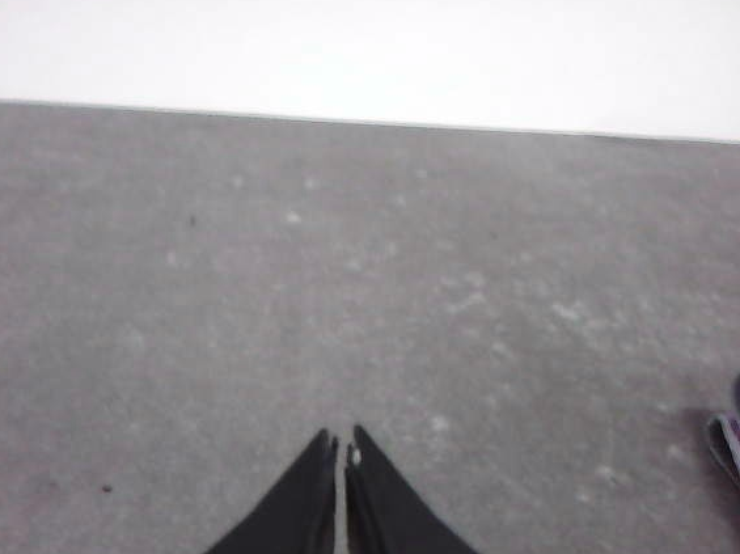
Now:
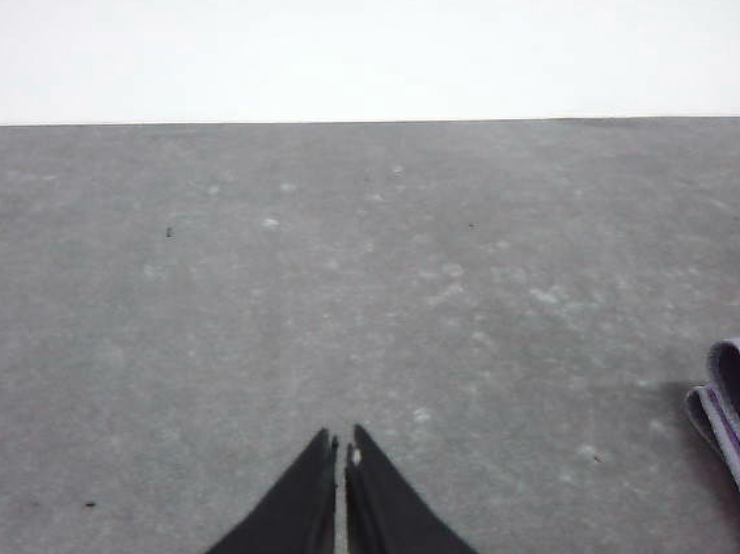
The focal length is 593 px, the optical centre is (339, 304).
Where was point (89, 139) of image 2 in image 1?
[116, 122]
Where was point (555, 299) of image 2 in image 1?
[577, 316]
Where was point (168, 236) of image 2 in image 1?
[192, 225]
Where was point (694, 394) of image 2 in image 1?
[716, 423]
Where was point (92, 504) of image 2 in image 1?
[109, 489]
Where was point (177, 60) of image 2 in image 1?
[209, 49]
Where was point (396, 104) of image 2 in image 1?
[423, 108]
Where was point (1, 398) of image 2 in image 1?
[22, 376]
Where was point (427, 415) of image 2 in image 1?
[445, 424]
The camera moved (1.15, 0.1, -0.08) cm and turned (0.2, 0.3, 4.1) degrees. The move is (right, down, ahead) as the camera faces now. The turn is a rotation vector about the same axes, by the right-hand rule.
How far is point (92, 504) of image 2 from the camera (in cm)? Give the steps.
Same point in image 1: (109, 489)
Lens distortion: small
Without the rotation = (109, 489) rotated by (-0.2, -0.3, -4.1) degrees = (119, 508)
Parallax in x = 119 − 92 = 27 px
Pixels from centre = 119 − 339 = -220 px
Depth = (focal length × move right − pixels from centre × move ahead) ÷ parallax = (593 × 1.15 − (-220) × (-0.08)) ÷ 27 = (681.95 − 17.6) ÷ 27 = 664.35 ÷ 27 = 24.6 cm
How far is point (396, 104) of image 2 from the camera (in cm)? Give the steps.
Same point in image 1: (423, 108)
Lens distortion: small
Without the rotation = (423, 108) rotated by (-0.2, -0.3, -4.1) degrees = (406, 105)
Parallax in x = 406 − 396 = 10 px
Pixels from centre = 406 − 339 = 67 px
Depth = (focal length × move right − pixels from centre × move ahead) ÷ parallax = (593 × 1.15 − 67 × (-0.08)) ÷ 10 = (681.95 − (-5.36)) ÷ 10 = 687.31 ÷ 10 = 68.7 cm
